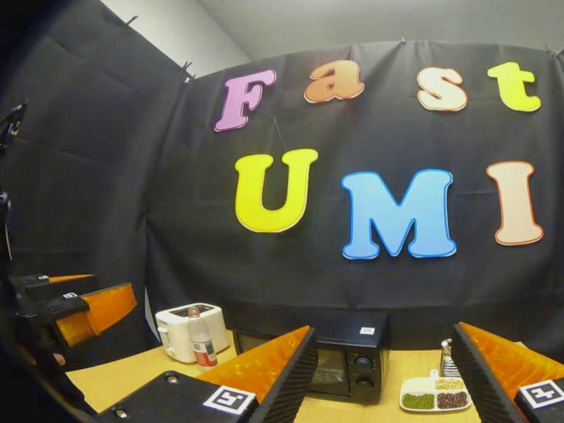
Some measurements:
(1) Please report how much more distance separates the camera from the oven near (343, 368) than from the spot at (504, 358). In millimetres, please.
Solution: 382 mm
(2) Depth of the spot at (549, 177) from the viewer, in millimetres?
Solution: 524 mm
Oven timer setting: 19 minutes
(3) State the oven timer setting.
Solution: 19 minutes
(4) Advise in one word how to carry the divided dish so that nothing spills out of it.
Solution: Level
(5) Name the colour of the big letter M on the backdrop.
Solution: Light blue
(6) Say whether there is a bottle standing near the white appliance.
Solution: Yes, a bottle stands right by the white appliance.
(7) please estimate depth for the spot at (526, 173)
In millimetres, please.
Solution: 567 mm
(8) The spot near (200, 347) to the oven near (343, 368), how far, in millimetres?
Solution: 368 mm
